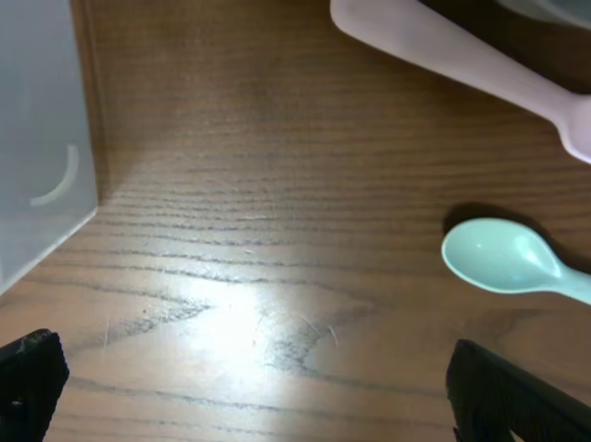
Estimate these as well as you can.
the pink fork located at (490, 81) depth along approach from fingertips	99 mm
finger alignment to the pink fork located at (490, 81)	right by 96 mm and up by 56 mm
the teal spoon located at (528, 263) distance from lens	180 mm
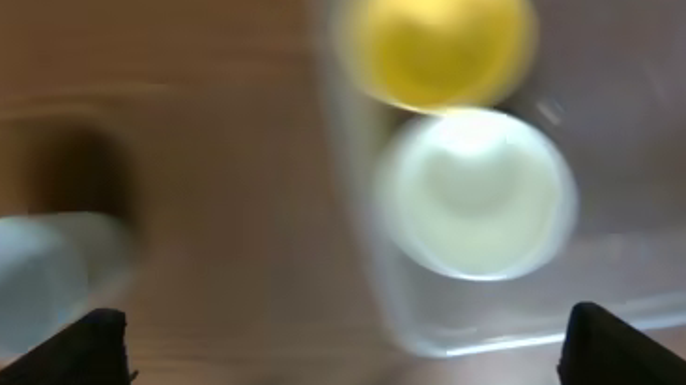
the yellow cup located at (440, 23) depth along approach from fingertips	213 mm
the white cup located at (475, 195) distance from lens	277 mm
